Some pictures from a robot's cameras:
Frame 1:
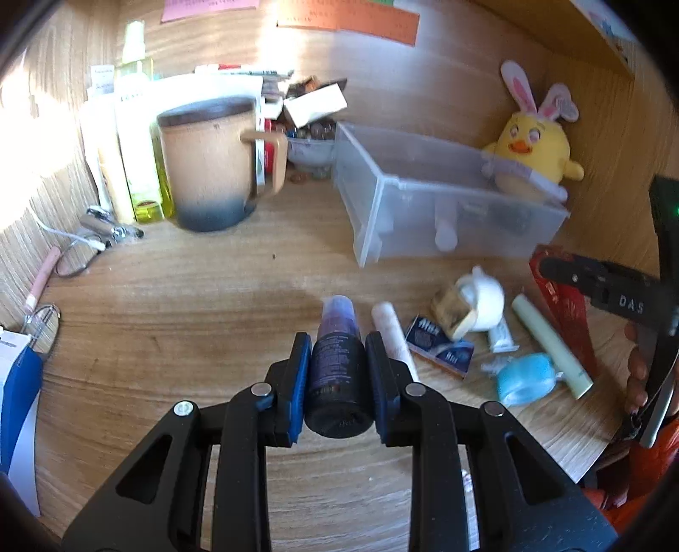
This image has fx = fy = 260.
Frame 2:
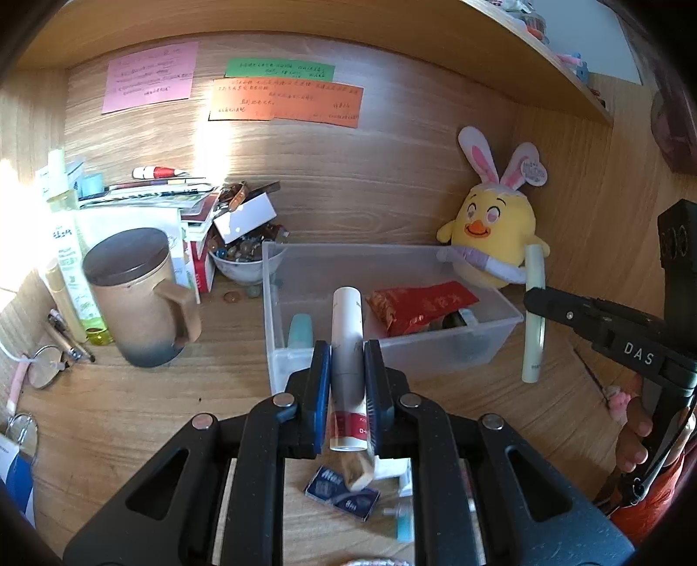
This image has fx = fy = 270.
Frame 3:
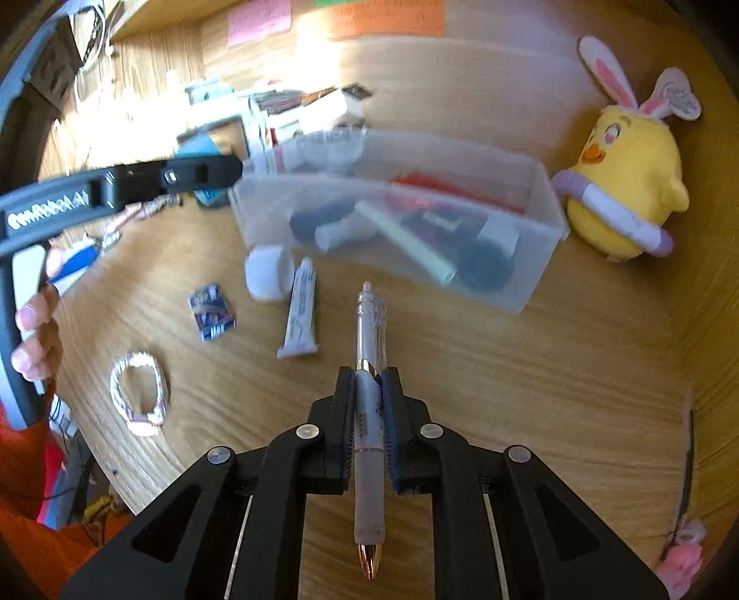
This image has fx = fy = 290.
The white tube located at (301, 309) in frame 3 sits 18.1 cm from the camera.
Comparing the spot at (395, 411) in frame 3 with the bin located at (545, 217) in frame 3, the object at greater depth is the bin located at (545, 217) in frame 3.
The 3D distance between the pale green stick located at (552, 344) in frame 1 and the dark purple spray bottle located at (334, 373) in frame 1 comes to 17.8 cm.
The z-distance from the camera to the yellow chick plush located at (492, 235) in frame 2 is 35.9 cm.
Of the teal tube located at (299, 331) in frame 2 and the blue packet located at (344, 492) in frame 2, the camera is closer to the blue packet.
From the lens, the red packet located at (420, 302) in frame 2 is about 29.9 cm away.
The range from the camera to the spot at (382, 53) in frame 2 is 27.9 cm.
